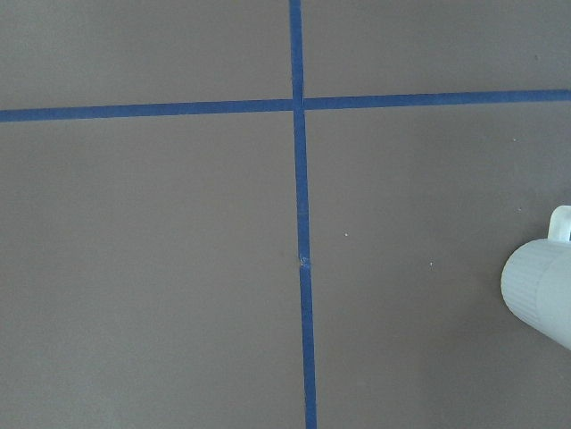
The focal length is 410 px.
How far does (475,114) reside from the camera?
352 mm

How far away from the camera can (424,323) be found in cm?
36.2

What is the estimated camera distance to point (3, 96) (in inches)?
13.65

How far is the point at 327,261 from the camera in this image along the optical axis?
35.8 cm

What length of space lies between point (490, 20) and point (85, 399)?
477mm

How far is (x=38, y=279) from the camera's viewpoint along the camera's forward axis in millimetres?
356

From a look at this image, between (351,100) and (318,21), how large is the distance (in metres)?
0.071

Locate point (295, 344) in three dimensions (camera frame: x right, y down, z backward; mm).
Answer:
(9, 111, -362)

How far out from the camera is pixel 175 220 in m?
0.354

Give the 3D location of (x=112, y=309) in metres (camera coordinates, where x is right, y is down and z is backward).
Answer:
(-0.149, 0.080, -0.358)

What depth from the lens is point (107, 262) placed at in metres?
0.356

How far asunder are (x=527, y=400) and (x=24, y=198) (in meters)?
0.473

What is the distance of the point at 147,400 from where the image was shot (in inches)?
14.31

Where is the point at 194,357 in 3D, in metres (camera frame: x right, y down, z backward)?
(-0.080, 0.122, -0.362)

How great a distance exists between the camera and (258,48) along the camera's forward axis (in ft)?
1.137

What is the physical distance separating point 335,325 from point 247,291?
0.268 feet

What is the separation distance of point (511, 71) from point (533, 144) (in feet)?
0.212

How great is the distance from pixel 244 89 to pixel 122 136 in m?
0.110
